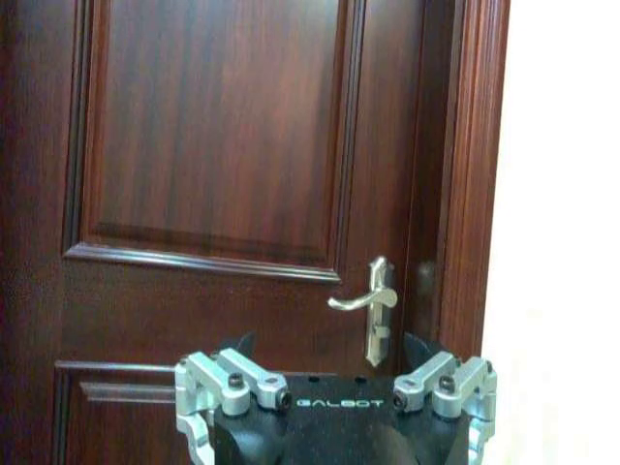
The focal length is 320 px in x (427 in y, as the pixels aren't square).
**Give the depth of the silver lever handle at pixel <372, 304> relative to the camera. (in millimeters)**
Roughly 525 mm.

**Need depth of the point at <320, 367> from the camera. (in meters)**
Roughly 0.529 m.

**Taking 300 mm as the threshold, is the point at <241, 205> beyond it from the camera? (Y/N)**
Y.

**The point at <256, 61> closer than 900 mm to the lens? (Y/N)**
Y.

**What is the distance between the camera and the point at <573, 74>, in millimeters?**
Roughly 506 mm.

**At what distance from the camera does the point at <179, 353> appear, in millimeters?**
Roughly 492 mm.

